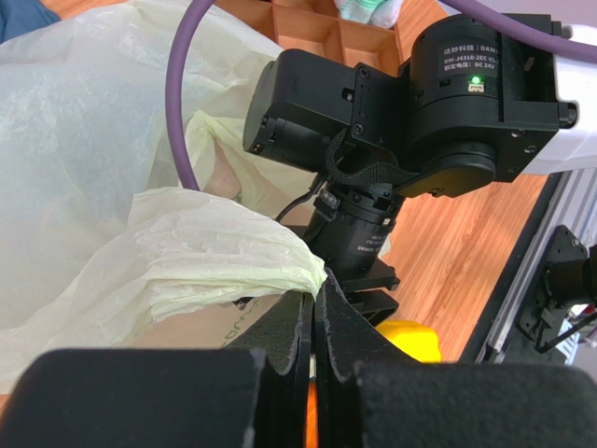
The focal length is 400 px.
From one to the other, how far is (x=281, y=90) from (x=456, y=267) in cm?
40.1

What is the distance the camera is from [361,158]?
0.238 meters

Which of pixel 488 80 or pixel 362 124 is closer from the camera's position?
pixel 488 80

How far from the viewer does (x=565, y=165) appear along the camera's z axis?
0.677 ft

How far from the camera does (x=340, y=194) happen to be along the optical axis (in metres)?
0.267

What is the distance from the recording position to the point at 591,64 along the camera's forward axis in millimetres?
185

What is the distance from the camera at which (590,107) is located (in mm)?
179

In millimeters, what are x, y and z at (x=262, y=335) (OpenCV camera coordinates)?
(-8, 24, 86)

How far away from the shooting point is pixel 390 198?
10.21 inches

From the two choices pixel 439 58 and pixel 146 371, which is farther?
pixel 439 58

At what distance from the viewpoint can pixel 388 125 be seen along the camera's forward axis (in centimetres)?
22.9

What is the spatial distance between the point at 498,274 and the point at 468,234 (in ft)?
0.236

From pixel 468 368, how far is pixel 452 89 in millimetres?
187

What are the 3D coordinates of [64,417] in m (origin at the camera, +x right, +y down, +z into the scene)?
(-0.018, 0.015, 0.031)

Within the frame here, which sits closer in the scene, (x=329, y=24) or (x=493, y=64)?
(x=493, y=64)

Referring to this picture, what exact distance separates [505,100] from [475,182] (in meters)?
0.043

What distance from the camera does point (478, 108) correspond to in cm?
18.3
